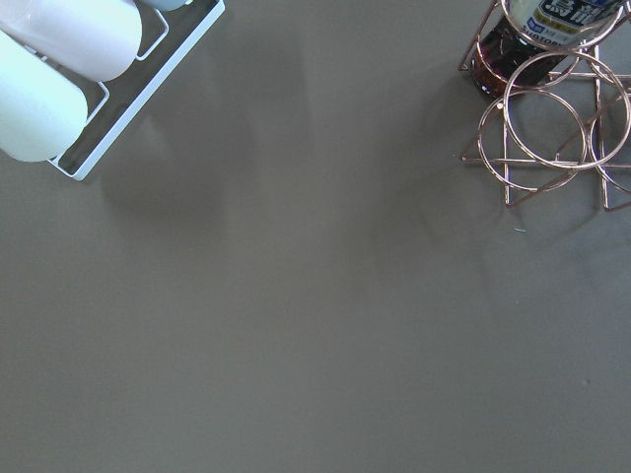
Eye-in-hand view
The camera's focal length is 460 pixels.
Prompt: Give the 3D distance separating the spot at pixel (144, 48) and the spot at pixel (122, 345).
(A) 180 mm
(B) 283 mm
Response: B

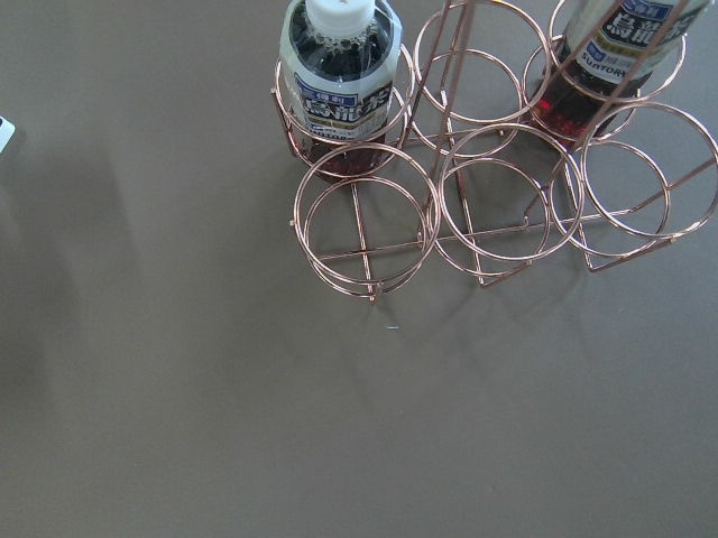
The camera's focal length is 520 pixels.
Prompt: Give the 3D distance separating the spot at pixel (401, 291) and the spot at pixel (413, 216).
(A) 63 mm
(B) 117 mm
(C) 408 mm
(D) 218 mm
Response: A

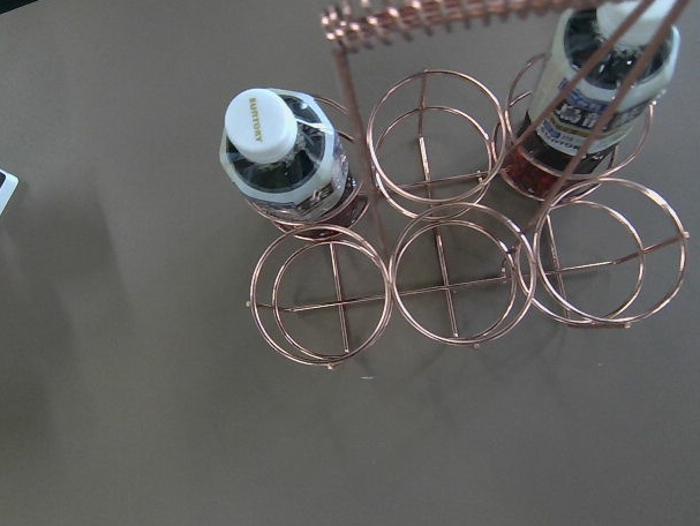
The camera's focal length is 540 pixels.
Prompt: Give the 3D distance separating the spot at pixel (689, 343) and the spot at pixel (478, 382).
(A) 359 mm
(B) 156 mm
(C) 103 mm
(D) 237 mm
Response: B

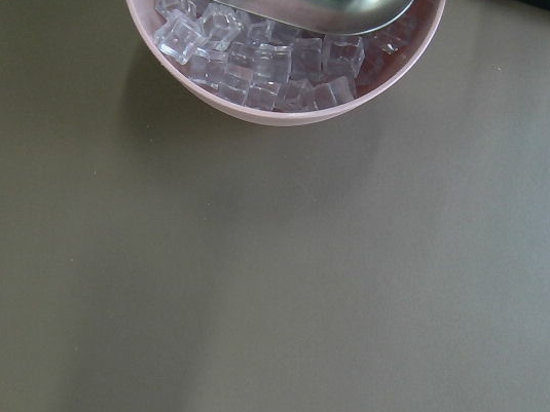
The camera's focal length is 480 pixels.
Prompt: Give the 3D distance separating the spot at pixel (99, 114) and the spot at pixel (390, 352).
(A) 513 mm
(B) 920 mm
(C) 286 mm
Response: C

